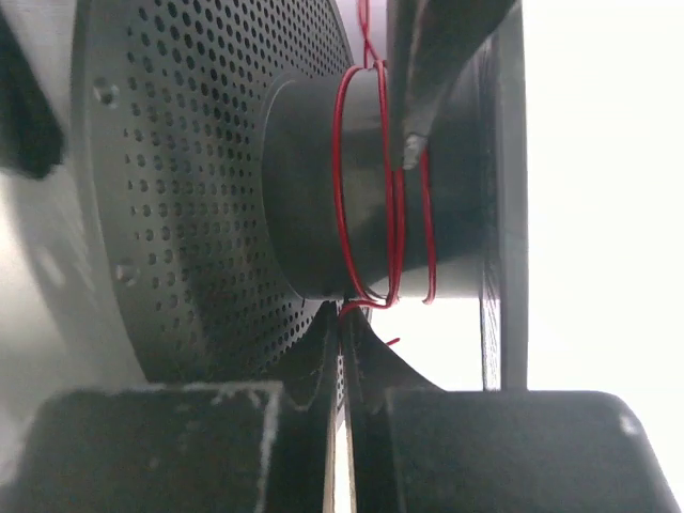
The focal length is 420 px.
What distance separates the spot at [105, 276] from the spot at [82, 175]?
[A] 0.035 metres [B] 0.023 metres
B
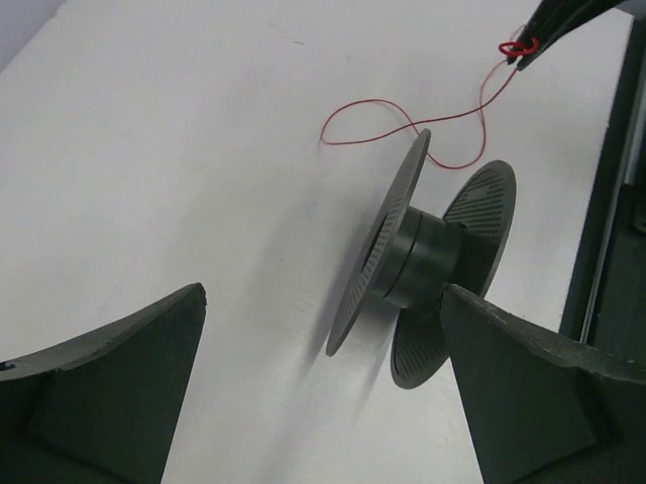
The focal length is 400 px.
What distance separates the spot at [572, 129] from the spot at [350, 449]?
[A] 0.481 metres [B] 0.062 metres [C] 0.243 metres [D] 0.122 metres
A
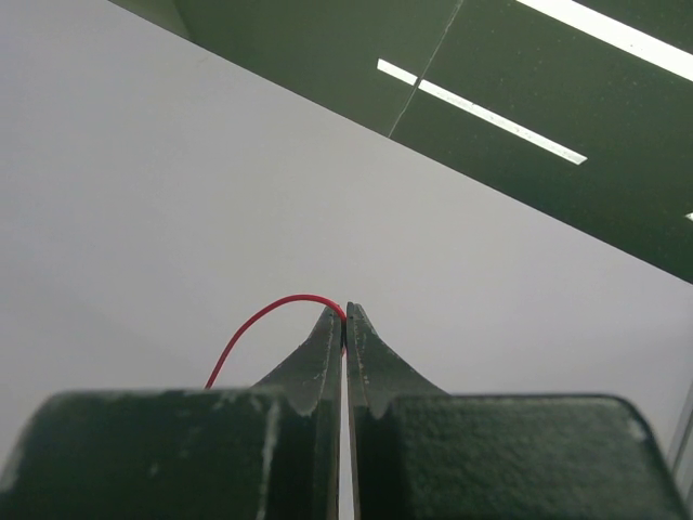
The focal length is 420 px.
What distance separates the spot at [185, 335] from the spot at [426, 363]?
[A] 0.152 metres [B] 0.532 metres [C] 0.285 metres [D] 0.995 metres
C
